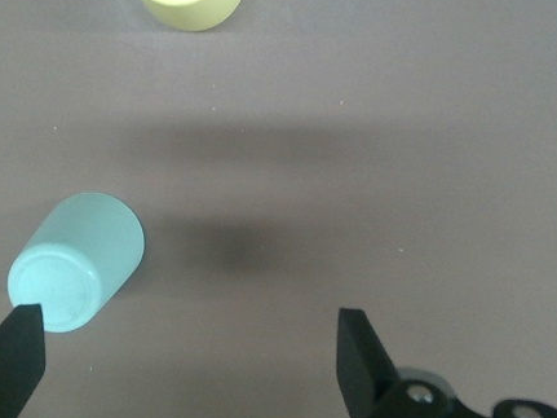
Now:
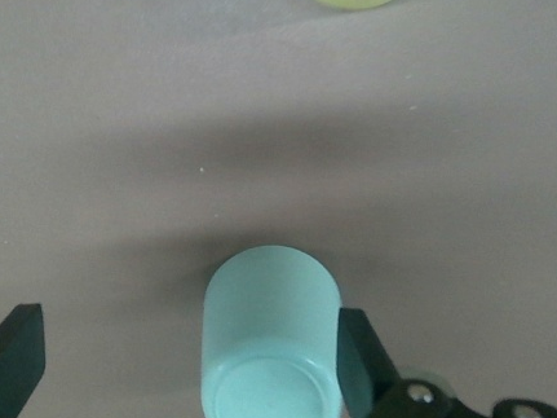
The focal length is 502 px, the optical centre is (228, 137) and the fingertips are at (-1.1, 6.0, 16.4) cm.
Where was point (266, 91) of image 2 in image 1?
[110, 78]
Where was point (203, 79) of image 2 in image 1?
[65, 61]
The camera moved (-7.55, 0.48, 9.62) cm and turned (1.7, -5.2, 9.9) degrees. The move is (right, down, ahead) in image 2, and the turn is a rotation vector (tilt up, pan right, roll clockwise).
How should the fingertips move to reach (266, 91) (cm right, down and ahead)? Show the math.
Match in image 1: (110, 78)
Lens distortion: small
Corrected for the turn = (110, 78) rotated by (-1.7, 5.2, -9.9) degrees = (150, 111)
Disparity in x = 150 - 266 = -116 px
Pixels from centre = 150 - 228 = -78 px
Depth = (focal length * move right - pixels from centre * move ahead) / disparity = (502 * (-7.55) - (-78) * 9.62) / (-116) = (-3790.1 - (-750.36)) / (-116) = -3039.74 / (-116) = 26.2 cm
Right of the camera = (x - centre x) * depth / focal length = (266 - 228) * 26.2 / 502 = 2.0 cm
Down from the camera = (y - centre y) * depth / focal length = (91 - 137) * 26.2 / 502 = -2.4 cm
From the fingertips = (right, down, depth) - fingertips = (2.0, -2.4, 26.2) - (-1.1, 6.0, 16.4) = (3.1, -8.4, 9.8) cm
Would closing now pinch that exact spot? no
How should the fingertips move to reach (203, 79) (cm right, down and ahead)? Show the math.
Match in image 1: (65, 61)
Lens distortion: small
Corrected for the turn = (65, 61) rotated by (-1.7, 5.2, -9.9) degrees = (105, 102)
Disparity in x = 105 - 203 = -98 px
Pixels from centre = 105 - 228 = -123 px
Depth = (focal length * move right - pixels from centre * move ahead) / disparity = (502 * (-7.55) - (-123) * 9.62) / (-98) = (-3790.1 - (-1183.26)) / (-98) = -2606.84 / (-98) = 26.6 cm
Right of the camera = (x - centre x) * depth / focal length = (203 - 228) * 26.6 / 502 = -1.3 cm
Down from the camera = (y - centre y) * depth / focal length = (79 - 137) * 26.6 / 502 = -3.1 cm
From the fingertips = (right, down, depth) - fingertips = (-1.3, -3.1, 26.6) - (-1.1, 6.0, 16.4) = (-0.2, -9.1, 10.2) cm
Would closing now pinch that exact spot? no
